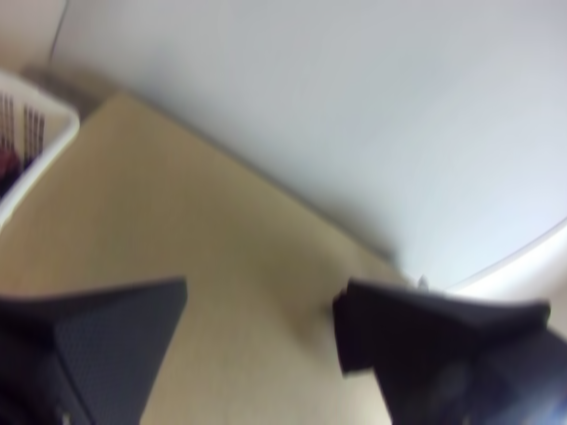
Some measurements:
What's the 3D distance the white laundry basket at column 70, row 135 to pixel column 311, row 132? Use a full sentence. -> Going straight from the white laundry basket at column 70, row 135 to pixel column 311, row 132 covers 548 mm.
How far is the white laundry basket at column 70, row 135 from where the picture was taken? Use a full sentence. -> Measured from the camera, the white laundry basket at column 70, row 135 is 354 mm away.
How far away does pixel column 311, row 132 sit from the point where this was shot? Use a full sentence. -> Looking through the camera, pixel column 311, row 132 is about 676 mm away.
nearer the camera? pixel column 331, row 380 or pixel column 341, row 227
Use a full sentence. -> From the camera's viewpoint, the closer of pixel column 331, row 380 and pixel column 341, row 227 is pixel column 331, row 380.
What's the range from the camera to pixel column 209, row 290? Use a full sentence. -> Pixel column 209, row 290 has a depth from the camera of 412 mm.
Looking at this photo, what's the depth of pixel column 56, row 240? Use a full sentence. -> From where the picture was taken, pixel column 56, row 240 is about 282 mm away.
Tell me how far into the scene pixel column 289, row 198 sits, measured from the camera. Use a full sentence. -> Measured from the camera, pixel column 289, row 198 is 676 mm away.
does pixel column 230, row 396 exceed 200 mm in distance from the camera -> yes
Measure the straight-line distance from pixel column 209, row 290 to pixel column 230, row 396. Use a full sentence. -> Measured point to point, pixel column 209, row 290 and pixel column 230, row 396 are 172 mm apart.
